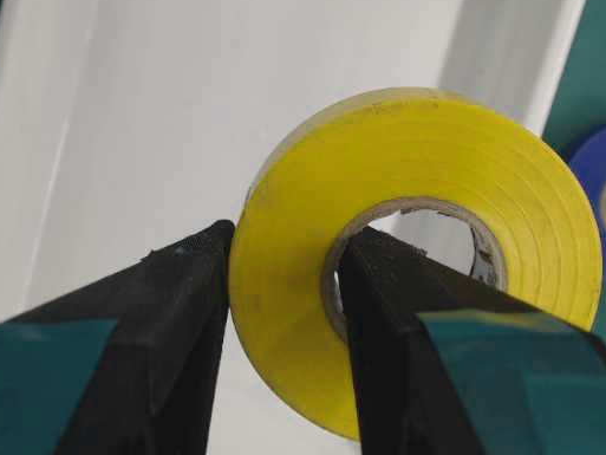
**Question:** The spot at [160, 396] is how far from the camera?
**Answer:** 98 mm

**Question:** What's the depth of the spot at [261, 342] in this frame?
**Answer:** 145 mm

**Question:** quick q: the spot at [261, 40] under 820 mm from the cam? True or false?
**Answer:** true

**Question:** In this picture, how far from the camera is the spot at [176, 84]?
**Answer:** 340 mm

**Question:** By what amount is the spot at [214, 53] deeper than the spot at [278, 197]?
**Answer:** 201 mm

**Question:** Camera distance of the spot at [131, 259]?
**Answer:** 351 mm

